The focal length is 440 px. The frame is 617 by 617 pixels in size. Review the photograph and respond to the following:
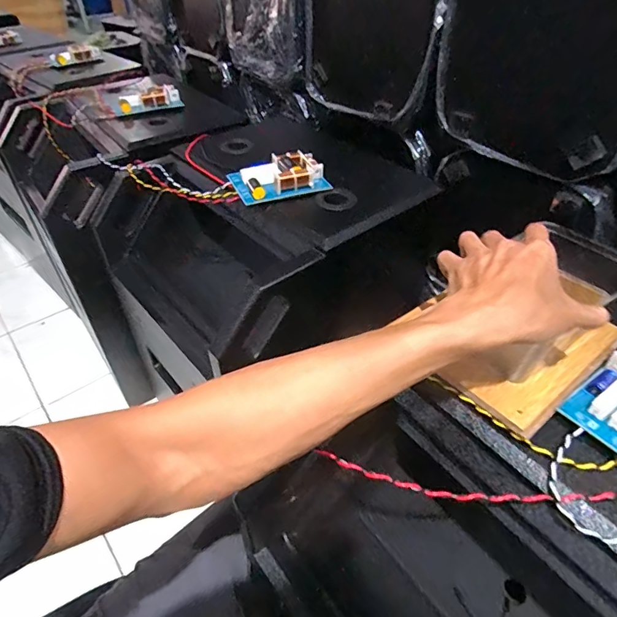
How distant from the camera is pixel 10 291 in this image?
1678mm

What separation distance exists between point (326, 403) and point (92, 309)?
83.5cm

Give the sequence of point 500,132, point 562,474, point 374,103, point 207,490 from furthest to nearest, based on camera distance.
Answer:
point 374,103 → point 500,132 → point 562,474 → point 207,490

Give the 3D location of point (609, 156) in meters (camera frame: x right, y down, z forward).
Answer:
(0.470, -0.238, 0.685)

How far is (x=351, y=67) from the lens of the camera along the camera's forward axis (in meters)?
0.960

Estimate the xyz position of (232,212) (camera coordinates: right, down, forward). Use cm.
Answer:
(-12.5, -15.7, 71.8)

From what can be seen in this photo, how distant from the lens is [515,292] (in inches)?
12.55

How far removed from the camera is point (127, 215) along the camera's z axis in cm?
86.9

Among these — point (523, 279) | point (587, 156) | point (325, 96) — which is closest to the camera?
point (523, 279)

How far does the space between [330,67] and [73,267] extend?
731 mm

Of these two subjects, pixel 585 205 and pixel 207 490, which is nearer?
pixel 207 490

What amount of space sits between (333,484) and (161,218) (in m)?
0.638

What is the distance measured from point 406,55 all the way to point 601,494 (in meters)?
0.811

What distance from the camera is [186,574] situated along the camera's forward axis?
1.668ft

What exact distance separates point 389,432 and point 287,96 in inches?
38.89

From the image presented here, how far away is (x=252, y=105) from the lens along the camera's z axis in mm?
1344

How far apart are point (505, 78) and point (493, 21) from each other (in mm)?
93

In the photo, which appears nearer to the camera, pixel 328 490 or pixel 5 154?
pixel 328 490

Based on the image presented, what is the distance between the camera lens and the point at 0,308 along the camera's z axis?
1635mm

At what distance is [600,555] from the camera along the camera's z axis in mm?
338

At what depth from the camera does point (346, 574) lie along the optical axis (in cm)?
53.5

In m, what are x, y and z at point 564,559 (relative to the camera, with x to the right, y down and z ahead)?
(0.210, 0.205, 0.358)

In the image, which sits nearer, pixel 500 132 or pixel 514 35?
pixel 514 35
